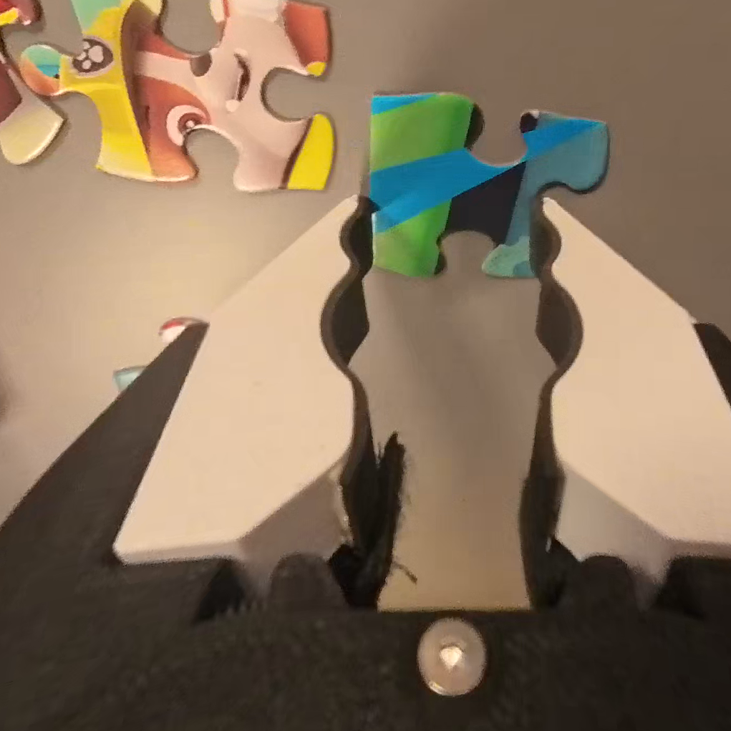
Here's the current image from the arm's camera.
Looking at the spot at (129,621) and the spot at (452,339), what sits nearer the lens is the spot at (129,621).
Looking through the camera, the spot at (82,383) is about 7.7 inches away.
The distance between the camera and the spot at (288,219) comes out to 6.2 inches.
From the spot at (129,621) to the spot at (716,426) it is 2.8 inches.
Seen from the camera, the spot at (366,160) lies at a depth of 5.7 inches.
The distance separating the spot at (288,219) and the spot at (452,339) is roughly 2.3 inches.
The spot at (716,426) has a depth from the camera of 2.9 inches.
